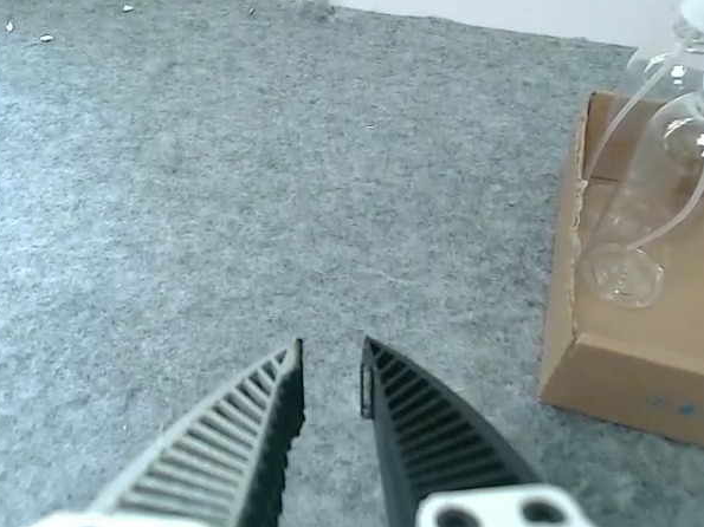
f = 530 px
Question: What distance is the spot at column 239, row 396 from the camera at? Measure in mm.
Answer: Maybe 105mm.

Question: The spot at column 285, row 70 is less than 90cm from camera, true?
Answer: Yes

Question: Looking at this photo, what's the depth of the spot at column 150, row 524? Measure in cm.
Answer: Approximately 7.2cm.

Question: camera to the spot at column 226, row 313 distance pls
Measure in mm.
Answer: I'd estimate 243mm.

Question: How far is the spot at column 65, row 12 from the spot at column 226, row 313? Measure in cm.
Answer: They're about 31.5cm apart.

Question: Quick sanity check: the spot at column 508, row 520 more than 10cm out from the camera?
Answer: No

